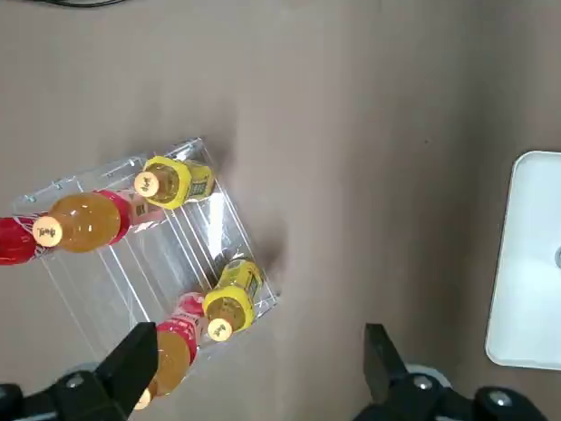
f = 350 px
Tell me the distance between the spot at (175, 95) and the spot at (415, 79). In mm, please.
405 mm
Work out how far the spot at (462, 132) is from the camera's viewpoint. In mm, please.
591 mm
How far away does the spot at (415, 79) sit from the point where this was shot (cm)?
58.5 cm
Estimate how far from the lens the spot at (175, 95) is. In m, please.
0.599 m
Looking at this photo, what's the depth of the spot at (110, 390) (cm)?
10.5 cm
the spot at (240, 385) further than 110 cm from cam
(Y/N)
N
